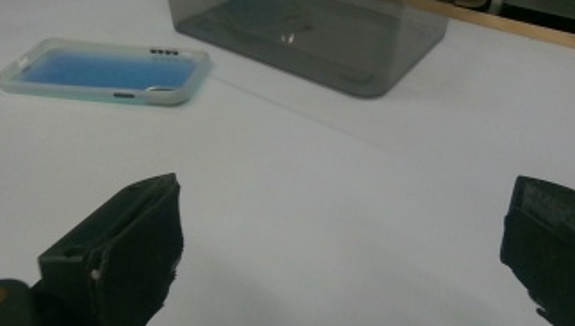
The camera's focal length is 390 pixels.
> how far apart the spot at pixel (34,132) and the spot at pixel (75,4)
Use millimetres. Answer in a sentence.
Measured point to point, the spot at pixel (34,132) and the spot at pixel (75,4) are 240 mm apart.
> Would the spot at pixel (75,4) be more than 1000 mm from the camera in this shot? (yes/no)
no
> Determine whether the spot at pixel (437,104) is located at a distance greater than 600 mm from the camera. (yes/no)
no
